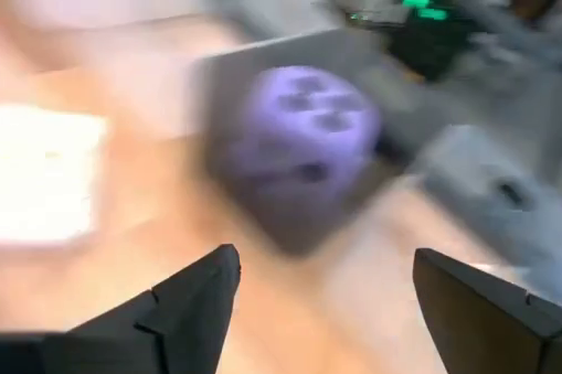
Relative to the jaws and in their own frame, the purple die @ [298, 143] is 1 centimeter left, 1 centimeter up and 12 centimeters forward.
